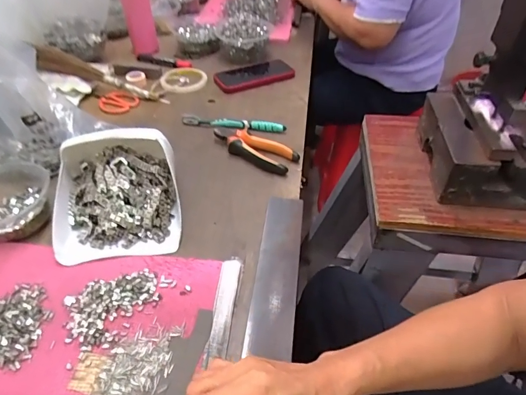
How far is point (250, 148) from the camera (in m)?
0.60
